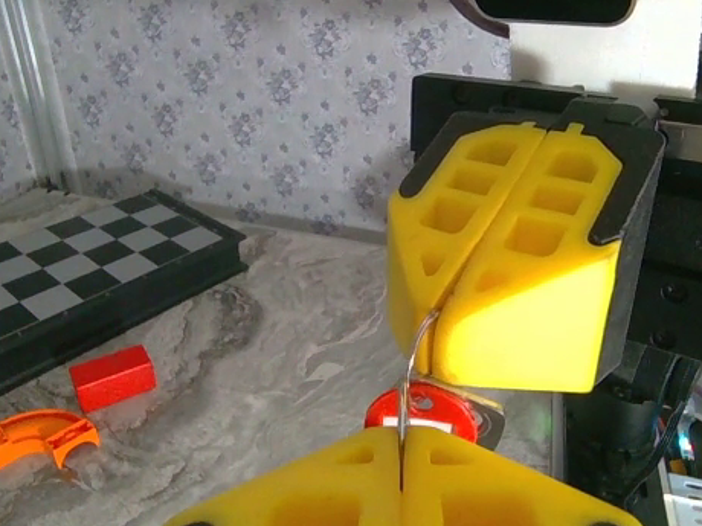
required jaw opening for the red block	4 cm
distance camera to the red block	48 cm
